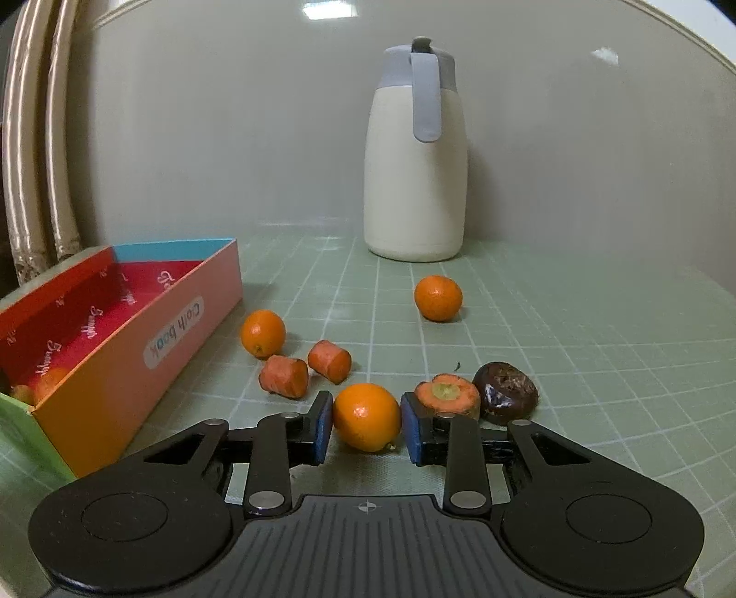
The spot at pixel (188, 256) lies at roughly 29.8 centimetres from the camera.
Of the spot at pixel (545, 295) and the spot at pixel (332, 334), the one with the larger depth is the spot at pixel (545, 295).
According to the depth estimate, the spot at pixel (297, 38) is 40.9 centimetres from the camera.
